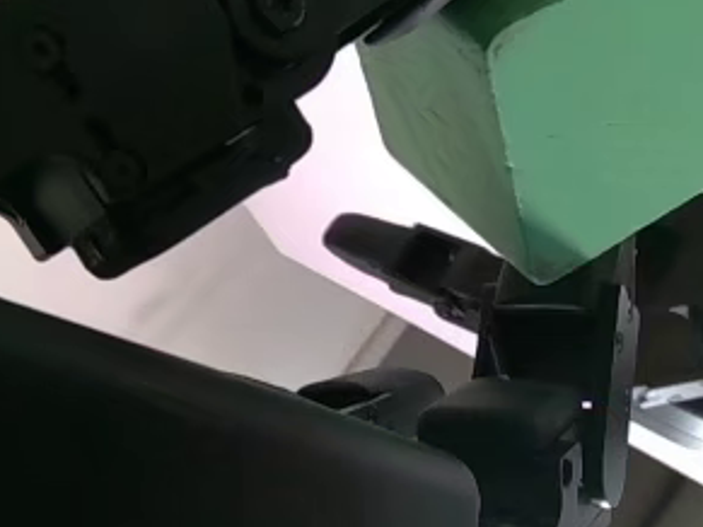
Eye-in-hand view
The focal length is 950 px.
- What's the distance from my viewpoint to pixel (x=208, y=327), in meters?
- 1.334 m
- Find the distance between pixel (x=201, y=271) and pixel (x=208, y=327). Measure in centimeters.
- 8.5 cm
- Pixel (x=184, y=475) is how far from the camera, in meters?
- 0.069 m
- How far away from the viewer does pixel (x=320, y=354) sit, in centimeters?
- 151.1 cm
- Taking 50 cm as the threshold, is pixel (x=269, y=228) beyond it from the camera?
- Yes
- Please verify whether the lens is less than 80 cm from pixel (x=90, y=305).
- No
